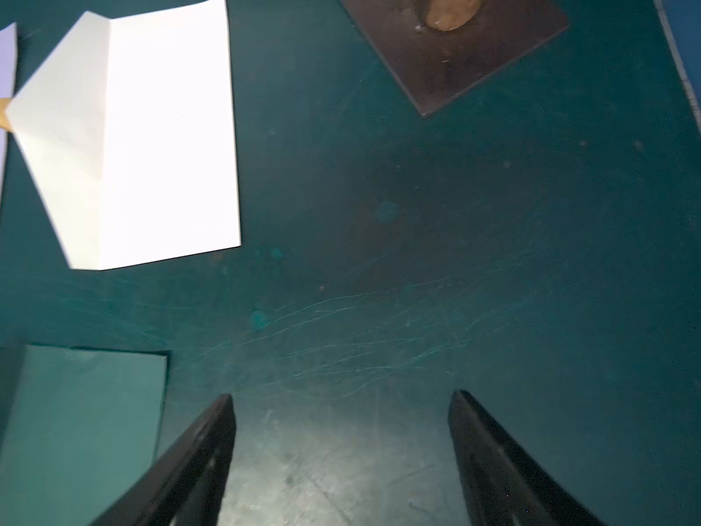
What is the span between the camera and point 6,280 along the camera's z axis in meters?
0.219

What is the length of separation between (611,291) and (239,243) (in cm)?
26.5

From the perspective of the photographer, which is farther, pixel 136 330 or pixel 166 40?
pixel 166 40

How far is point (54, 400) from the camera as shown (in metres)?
0.205

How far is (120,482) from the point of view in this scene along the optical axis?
197 millimetres

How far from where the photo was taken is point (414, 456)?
19.8 cm

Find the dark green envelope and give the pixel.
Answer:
(80,432)

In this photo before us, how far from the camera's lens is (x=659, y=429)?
0.652 ft

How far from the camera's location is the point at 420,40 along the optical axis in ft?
0.792

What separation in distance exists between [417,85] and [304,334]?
0.202 meters

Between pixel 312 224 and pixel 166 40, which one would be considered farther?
pixel 166 40

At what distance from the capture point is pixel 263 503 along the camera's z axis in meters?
0.194

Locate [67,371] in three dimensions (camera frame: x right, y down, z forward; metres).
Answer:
(-0.204, 0.073, 0.208)

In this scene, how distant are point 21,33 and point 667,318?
1.891 feet

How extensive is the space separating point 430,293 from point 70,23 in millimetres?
397

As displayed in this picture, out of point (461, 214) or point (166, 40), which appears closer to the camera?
point (461, 214)

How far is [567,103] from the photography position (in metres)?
0.234

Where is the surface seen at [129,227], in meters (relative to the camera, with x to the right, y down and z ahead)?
(-0.174, -0.027, 0.223)
